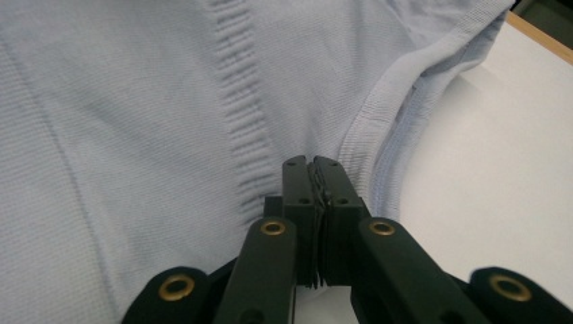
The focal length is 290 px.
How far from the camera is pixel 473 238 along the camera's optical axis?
13.9cm

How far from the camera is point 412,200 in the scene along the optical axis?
0.14 m

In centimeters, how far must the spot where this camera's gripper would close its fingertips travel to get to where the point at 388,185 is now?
4.2

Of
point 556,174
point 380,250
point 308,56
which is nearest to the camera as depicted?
point 380,250

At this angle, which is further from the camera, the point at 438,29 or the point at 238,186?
the point at 438,29

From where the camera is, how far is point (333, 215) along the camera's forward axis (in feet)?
0.25

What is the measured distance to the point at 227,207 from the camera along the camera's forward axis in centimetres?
9.2

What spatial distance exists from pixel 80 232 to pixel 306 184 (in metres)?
0.06

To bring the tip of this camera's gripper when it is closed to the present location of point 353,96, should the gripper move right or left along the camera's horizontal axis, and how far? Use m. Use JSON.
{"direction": "right", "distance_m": 0.022}

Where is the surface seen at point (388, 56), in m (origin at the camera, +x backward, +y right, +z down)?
(-0.161, 0.057, -0.058)

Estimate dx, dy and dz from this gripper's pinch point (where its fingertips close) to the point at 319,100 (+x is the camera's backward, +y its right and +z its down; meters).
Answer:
(-0.010, 0.005, -0.032)

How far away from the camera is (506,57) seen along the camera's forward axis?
0.794ft

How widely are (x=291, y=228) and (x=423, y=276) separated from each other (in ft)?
0.09

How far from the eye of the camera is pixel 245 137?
98 mm

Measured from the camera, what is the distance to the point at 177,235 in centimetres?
8.6

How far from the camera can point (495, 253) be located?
0.14 meters

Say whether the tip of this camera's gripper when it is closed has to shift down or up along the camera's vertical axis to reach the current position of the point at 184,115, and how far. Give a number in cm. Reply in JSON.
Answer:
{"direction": "up", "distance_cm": 2.1}

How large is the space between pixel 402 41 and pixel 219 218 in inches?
5.81

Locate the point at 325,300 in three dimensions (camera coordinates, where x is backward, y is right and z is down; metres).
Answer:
(-0.089, 0.012, 0.042)

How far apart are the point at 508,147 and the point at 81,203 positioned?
0.719 feet

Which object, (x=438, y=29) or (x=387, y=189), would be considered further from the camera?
(x=438, y=29)

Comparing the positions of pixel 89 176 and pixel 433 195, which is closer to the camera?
pixel 89 176

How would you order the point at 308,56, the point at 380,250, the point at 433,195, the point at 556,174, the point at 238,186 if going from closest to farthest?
the point at 380,250 < the point at 238,186 < the point at 308,56 < the point at 433,195 < the point at 556,174

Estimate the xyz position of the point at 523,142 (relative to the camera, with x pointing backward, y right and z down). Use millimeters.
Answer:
(-187, 153, -13)

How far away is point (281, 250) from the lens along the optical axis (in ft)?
0.20

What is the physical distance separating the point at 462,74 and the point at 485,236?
0.13m

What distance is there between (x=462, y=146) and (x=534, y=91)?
111 mm
